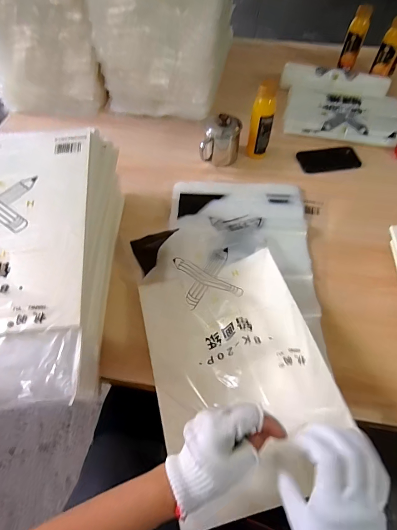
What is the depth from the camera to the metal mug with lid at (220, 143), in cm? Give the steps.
Edge pixels: (220, 113), (220, 166)
Physical size across the view ≈ 13.0 cm
Size in pixels = 166 - 113 = 53 px
Focal length ≈ 320 px
Depth = focal length × physical size / size in pixels = 320 × 13.0 / 53 = 78.5 cm
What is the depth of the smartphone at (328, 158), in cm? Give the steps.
Edge pixels: (298, 163), (358, 157)
Physical size across the view ≈ 15.1 cm
Size in pixels = √((358 - 298)² + (163 - 157)²) = 60 px
Depth = focal length × physical size / size in pixels = 320 × 15.1 / 60 = 80.5 cm
